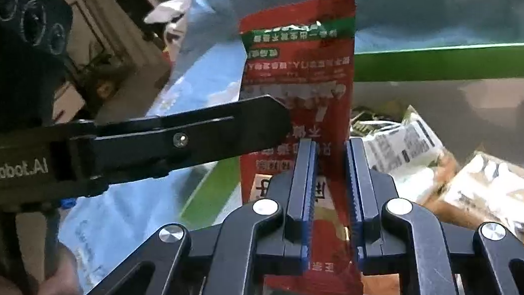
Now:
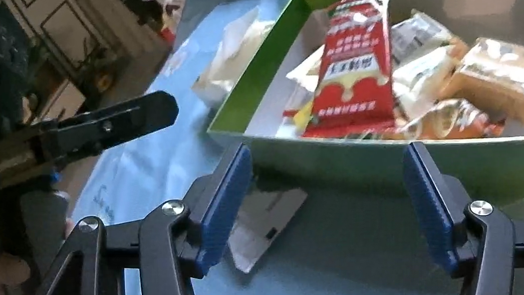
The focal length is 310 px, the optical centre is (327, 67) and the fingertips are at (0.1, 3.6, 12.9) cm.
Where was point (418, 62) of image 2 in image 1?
[402, 183]
